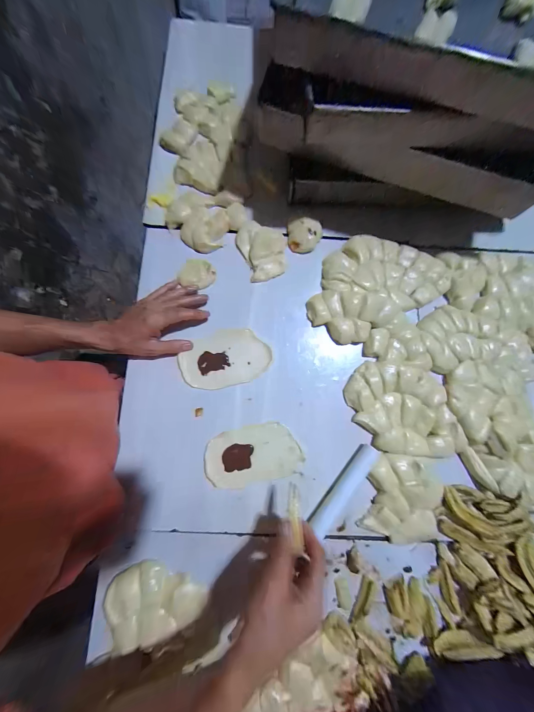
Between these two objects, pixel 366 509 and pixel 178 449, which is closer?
pixel 366 509

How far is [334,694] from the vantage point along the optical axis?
0.299m

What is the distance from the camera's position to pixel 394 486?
34.3cm

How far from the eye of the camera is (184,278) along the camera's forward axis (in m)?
0.396

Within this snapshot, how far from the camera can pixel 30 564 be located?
21.4 cm

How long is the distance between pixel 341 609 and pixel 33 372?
0.525 metres

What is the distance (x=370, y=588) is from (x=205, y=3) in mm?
1097

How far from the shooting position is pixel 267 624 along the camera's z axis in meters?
0.220

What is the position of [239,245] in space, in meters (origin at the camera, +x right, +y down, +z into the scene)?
(-0.049, -0.202, 0.419)

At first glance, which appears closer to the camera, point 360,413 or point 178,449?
point 360,413

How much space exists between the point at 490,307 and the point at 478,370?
0.122 m

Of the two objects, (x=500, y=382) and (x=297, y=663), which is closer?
(x=297, y=663)

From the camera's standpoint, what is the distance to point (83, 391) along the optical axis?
0.323 meters

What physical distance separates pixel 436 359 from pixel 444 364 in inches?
0.57

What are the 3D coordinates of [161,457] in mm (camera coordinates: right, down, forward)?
(-187, 179, 407)

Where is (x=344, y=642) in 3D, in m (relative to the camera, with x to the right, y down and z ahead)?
(0.102, 0.379, 0.304)

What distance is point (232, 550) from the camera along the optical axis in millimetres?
343

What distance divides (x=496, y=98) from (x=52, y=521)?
658mm

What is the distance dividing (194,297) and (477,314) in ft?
1.591

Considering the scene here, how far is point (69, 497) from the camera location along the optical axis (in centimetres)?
25.6

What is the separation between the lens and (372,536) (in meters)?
0.349
